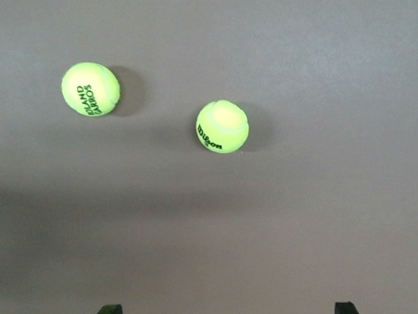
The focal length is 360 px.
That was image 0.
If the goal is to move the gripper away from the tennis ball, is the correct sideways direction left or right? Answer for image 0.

Right

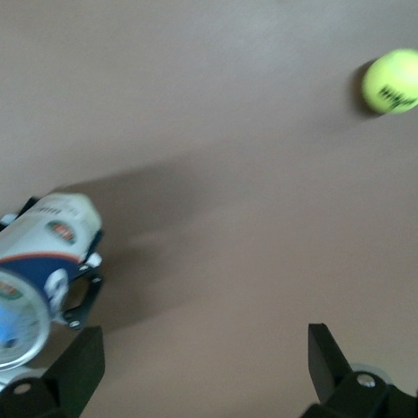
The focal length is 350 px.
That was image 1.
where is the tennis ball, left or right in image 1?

Right

